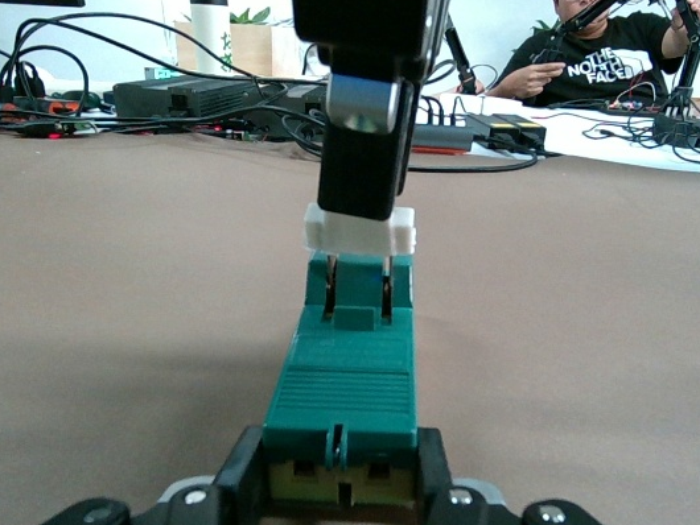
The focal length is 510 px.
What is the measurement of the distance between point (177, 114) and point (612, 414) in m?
0.677

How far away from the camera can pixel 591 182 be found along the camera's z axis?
1.710ft

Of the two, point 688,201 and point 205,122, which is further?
point 205,122

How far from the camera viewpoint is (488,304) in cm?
26.9

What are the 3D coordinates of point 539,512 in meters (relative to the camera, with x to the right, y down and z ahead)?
(0.041, 0.054, 0.104)

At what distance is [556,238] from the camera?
36.4 cm

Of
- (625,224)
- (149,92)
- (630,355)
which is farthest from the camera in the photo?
(149,92)

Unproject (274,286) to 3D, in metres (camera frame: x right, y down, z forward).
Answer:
(-0.041, 0.014, 0.283)

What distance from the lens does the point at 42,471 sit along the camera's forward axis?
162 mm

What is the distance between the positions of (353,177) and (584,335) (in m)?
0.146

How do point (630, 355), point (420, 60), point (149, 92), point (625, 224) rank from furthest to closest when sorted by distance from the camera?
point (149, 92) > point (625, 224) > point (630, 355) > point (420, 60)

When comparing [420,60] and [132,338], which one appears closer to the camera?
[420,60]

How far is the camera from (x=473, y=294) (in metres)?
0.279

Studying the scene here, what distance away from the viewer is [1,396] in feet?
0.642

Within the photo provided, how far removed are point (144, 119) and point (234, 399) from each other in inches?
22.70

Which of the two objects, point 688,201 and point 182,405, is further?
point 688,201

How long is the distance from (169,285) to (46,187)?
237mm

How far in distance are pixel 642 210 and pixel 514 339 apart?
11.08 inches

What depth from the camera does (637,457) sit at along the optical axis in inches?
6.53

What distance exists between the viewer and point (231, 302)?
266 mm

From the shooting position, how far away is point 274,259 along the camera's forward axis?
318 millimetres

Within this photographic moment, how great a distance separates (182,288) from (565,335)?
199 mm

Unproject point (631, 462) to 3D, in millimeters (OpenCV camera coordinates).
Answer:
(96, 68, 164)
